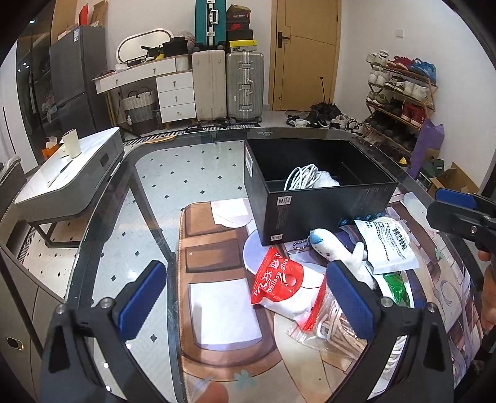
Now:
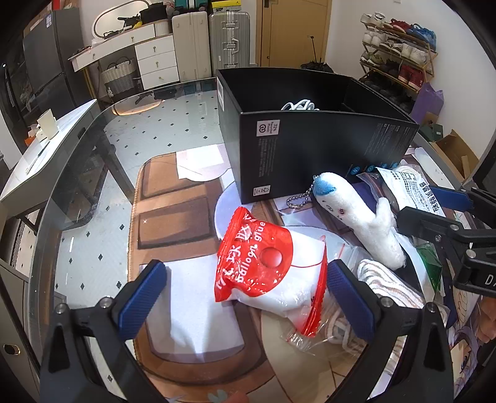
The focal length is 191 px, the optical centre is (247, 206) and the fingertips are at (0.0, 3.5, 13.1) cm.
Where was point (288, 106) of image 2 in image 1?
[297, 170]
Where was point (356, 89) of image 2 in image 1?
[352, 152]
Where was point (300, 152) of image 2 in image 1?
[303, 213]
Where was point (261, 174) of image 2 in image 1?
[277, 227]
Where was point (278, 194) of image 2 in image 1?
[287, 240]
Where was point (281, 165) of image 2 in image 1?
[291, 222]
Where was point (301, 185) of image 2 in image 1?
[303, 234]
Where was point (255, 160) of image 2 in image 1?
[274, 218]
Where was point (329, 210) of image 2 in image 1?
[320, 253]
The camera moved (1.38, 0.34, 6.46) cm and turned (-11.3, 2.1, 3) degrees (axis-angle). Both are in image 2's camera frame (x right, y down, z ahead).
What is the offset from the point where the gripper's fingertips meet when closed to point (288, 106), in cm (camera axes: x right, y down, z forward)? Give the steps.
In image 1: (297, 170)
Lens distortion: too large to triangulate
Depth by eye ≈ 18.3 cm
Right of the camera ≈ 4.5 cm
Down from the camera ≈ -10.7 cm
From the fingertips = (right, down, depth) − fingertips = (4.5, -10.7, 18.3) − (0.0, 3.5, 13.1) = (4.5, -14.2, 5.2) cm
Between the fingers? no
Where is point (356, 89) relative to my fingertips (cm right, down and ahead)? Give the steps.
In image 1: (352, 152)
Lens distortion: too large to triangulate
Depth by eye ≈ 17.6 cm
Right of the camera ≈ 13.6 cm
Down from the camera ≈ -14.6 cm
From the fingertips = (right, down, depth) − fingertips = (13.6, -14.6, 17.6) − (0.0, 3.5, 13.1) = (13.6, -18.1, 4.5) cm
Between the fingers? no
